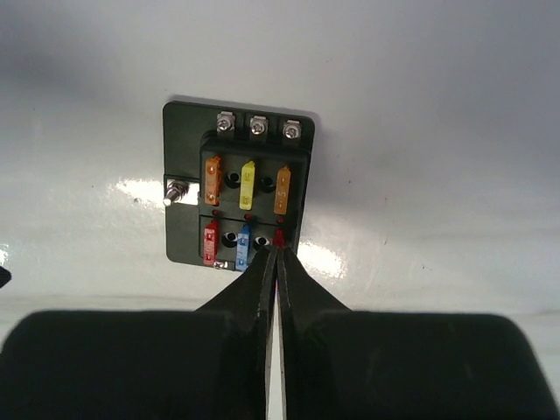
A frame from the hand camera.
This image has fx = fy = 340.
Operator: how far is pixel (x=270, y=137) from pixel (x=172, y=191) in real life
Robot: 5.5 centimetres
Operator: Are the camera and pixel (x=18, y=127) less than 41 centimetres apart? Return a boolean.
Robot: True
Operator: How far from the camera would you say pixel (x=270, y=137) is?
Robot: Around 15.5 centimetres.
